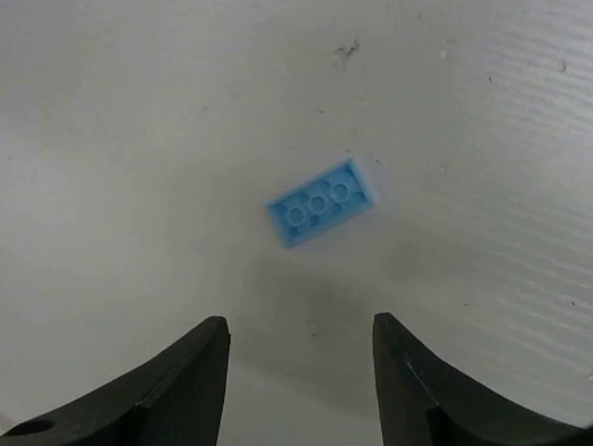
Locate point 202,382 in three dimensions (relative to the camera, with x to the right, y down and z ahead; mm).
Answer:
(-21, 35, 113)

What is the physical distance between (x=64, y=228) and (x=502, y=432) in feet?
0.59

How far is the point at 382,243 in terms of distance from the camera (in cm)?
16.3

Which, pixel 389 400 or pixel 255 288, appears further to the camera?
pixel 255 288

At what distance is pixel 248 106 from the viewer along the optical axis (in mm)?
174

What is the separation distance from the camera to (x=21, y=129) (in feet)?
0.67

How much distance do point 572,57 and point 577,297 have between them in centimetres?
6.7

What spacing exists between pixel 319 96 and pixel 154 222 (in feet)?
0.24

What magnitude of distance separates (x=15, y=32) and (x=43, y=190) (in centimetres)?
5.8

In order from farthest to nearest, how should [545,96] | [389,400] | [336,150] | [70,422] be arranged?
1. [336,150]
2. [545,96]
3. [389,400]
4. [70,422]

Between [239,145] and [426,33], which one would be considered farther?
[239,145]

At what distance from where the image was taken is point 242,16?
0.17 metres

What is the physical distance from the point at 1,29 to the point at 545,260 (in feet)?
0.68

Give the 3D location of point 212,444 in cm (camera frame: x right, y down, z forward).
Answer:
(-2.0, 5.3, 12.3)

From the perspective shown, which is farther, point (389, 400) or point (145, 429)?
point (389, 400)

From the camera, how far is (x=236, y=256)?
0.18m

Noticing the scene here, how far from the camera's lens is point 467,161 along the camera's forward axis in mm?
153

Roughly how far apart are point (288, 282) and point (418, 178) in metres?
0.05

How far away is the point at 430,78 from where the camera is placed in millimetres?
155

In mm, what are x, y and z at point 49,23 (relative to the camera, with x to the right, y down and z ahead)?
(-89, -72, 196)

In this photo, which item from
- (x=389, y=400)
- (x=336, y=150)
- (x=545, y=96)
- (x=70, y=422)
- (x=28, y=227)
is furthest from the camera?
(x=28, y=227)

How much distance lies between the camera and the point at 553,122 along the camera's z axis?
0.14 metres

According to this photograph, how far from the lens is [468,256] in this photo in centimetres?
15.5
